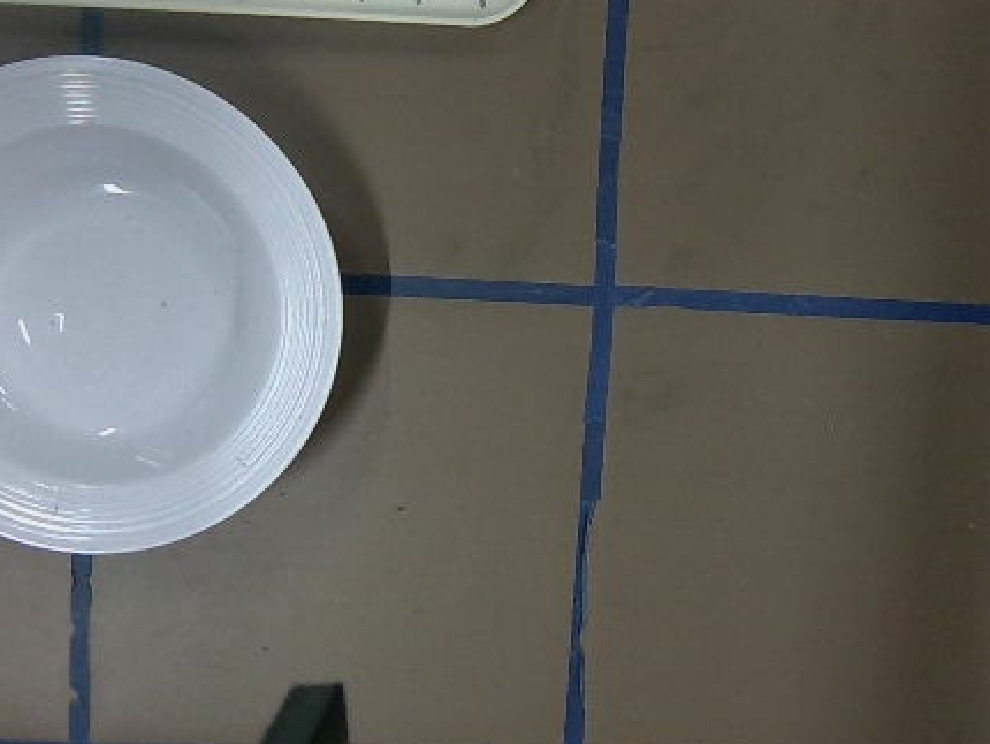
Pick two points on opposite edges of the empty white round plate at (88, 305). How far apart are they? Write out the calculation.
Actual span: about 22.1 cm
Edges: (94, 58), (94, 553)
Span in pixels = 553 - 58 = 495 px
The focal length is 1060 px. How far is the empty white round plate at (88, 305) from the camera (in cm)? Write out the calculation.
Depth = focal length * actual span / span in pixels = 1060 * 22.1 / 495 = 47.3 cm
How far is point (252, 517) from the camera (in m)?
0.516
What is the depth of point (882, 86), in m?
0.514
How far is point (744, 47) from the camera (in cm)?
50.8
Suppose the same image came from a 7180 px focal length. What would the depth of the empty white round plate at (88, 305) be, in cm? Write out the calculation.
Depth = focal length * actual span / span in pixels = 7180 * 22.1 / 495 = 320.6 cm
